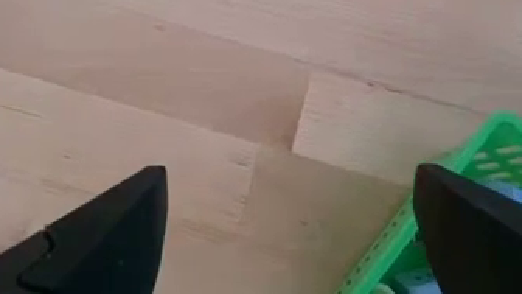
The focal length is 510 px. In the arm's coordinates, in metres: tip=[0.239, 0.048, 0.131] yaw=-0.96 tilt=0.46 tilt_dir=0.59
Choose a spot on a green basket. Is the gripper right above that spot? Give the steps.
Green basket: pixel (508, 153)
Going straight down, the gripper lands at: (268, 168)
Offset right in the picture ~ 0.104 m
Offset up in the picture ~ 0.008 m
Picture right, in the arm's axes = (cos(yaw), sin(yaw)) = (cos(-0.96), sin(-0.96)) = (0.574, -0.819)
Picture up, in the arm's axes = (-sin(yaw), cos(yaw)) = (0.819, 0.574)
Move = offset right * picture right + offset up * picture up = 0.104 * (0.574, -0.819) + 0.008 * (0.819, 0.574) = (0.066, -0.081) m
Goal = tip + move = (0.239, 0.048) + (0.066, -0.081) = (0.305, -0.033) m
Length of the move = sqrt(0.066**2 + (-0.081)**2) = 0.104 m
Lined up (within 0.02 m)? 0.104 >= 0.02, so no
